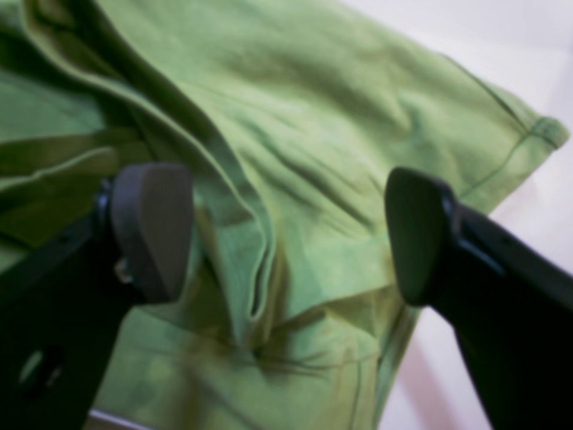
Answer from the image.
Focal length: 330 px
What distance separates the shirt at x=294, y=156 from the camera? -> ~13.5 cm
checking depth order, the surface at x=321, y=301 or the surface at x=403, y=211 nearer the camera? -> the surface at x=403, y=211
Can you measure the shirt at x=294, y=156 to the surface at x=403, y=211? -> ~6.2 cm
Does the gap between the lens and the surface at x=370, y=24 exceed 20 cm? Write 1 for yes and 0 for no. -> 0
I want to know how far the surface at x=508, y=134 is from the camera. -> ~14.3 cm
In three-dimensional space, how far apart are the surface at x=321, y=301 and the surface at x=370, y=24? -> ~11.6 cm
